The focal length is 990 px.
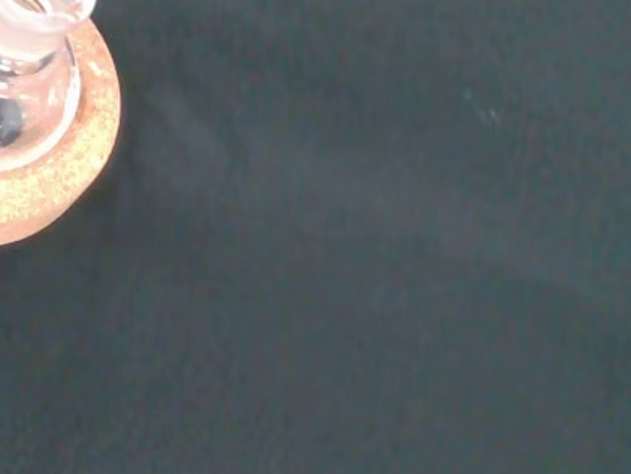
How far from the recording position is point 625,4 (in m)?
0.436

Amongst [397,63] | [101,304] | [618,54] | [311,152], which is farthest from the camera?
[618,54]

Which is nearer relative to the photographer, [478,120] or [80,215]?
[80,215]

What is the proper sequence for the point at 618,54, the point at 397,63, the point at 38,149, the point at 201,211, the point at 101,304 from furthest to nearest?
the point at 618,54, the point at 397,63, the point at 201,211, the point at 101,304, the point at 38,149

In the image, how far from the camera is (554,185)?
395 mm

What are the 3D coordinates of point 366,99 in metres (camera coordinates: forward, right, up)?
(0.362, 0.018, 0.050)

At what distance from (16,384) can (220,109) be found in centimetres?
11.4

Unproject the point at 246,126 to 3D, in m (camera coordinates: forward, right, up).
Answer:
(0.336, -0.023, 0.037)

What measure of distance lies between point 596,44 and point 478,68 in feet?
0.208

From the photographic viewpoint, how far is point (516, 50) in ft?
1.316

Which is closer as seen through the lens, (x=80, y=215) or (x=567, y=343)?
(x=80, y=215)

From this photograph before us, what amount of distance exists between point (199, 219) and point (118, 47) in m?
0.061

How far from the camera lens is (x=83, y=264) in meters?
0.298

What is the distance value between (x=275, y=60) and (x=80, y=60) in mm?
85

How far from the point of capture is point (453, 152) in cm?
37.5

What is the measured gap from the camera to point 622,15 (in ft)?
1.422

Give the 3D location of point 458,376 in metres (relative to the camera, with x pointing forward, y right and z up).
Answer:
(0.353, 0.051, -0.050)

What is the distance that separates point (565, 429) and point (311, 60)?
0.164 metres

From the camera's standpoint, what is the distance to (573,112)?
408 mm

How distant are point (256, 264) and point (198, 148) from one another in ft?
0.141

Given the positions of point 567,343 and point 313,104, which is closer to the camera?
point 313,104

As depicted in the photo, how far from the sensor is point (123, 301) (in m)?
0.301

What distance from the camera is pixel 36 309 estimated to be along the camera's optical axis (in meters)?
0.288
